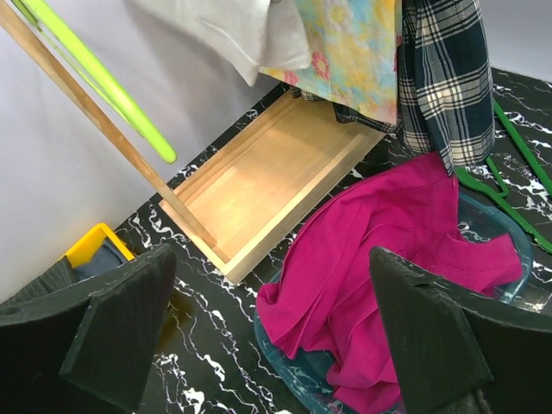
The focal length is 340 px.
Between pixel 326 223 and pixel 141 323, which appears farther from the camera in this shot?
pixel 326 223

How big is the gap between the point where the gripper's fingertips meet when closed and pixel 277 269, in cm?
45.4

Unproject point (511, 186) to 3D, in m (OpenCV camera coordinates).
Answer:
(0.395, -0.040, 0.563)

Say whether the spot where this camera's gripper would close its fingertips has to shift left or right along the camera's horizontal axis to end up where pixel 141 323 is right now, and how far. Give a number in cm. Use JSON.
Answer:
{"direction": "left", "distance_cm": 4.4}

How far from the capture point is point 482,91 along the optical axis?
38.3 centimetres

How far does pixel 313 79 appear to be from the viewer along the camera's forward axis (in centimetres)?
55.7

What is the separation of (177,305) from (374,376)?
368mm

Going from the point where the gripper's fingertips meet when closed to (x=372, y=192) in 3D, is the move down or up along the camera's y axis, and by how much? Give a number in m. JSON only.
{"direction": "up", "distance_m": 0.044}

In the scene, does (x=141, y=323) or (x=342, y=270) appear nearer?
(x=141, y=323)

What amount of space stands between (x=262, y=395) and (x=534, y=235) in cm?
47.6

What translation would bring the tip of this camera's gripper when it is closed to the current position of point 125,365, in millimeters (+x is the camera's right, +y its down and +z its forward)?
(-44, 28, -48)

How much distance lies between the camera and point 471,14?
34.8 cm

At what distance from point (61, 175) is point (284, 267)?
1.467 feet

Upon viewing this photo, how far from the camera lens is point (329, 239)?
1.518ft

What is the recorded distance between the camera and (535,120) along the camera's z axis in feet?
2.027

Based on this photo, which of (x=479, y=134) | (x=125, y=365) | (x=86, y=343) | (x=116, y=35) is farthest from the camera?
(x=116, y=35)

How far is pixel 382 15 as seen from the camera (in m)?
0.383

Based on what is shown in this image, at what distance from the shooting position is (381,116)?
48.6 cm

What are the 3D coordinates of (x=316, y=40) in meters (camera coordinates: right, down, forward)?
(0.058, -0.251, 0.496)

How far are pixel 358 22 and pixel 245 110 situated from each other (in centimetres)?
46.2

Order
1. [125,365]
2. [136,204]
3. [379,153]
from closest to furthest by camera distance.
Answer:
[125,365] < [379,153] < [136,204]

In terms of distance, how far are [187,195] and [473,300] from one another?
26.62 inches

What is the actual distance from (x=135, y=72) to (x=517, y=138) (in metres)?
0.701

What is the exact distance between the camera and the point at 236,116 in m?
0.832

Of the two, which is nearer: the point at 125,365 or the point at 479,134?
the point at 125,365

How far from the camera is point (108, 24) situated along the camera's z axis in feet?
1.759

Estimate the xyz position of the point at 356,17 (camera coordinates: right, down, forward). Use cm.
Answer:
(9.8, -23.8, 41.3)
